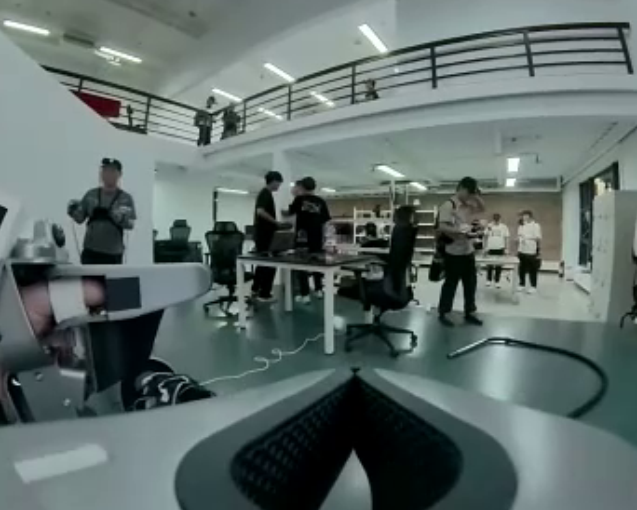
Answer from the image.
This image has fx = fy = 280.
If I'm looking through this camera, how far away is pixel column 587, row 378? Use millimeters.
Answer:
1297 mm
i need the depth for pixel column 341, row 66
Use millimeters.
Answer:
3786 mm
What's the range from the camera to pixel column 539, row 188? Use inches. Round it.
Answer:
195 in
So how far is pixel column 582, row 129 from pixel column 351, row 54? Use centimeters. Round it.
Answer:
535 cm
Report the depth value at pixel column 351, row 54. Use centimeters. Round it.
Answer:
584 cm
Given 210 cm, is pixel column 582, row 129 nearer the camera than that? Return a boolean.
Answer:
false
